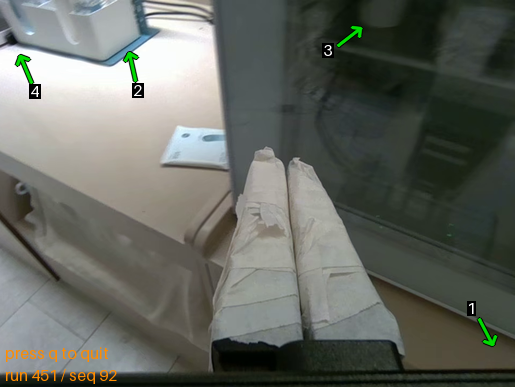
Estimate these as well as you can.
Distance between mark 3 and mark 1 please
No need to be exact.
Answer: ~35 cm
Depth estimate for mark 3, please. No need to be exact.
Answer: Close to 23 cm.
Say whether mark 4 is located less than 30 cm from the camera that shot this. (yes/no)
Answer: no
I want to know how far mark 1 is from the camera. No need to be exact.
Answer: Its depth is about 36 cm.
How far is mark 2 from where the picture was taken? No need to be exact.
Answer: It's about 84 cm away.
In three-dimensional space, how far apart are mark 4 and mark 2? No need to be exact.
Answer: They're about 28 cm apart.
